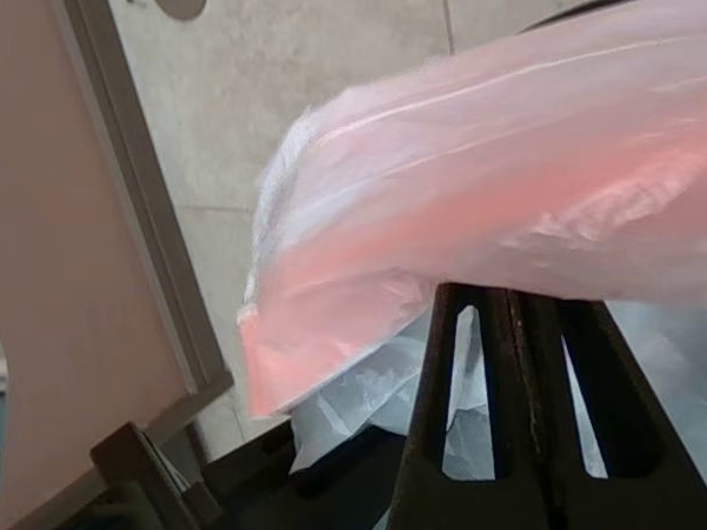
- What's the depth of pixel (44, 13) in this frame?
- Pixel (44, 13) sits about 23.4 in away.
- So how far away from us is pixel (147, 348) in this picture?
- 27.3 in, roughly.
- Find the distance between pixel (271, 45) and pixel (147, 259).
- roughly 9.3 in
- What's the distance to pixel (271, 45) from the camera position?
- Roughly 21.6 in from the viewpoint.
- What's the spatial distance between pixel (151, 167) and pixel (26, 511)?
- ~11.5 in
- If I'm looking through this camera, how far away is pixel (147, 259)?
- That's 27.0 in.
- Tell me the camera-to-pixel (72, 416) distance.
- 25.3 in.
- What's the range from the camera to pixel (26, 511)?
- 24.2 in from the camera.
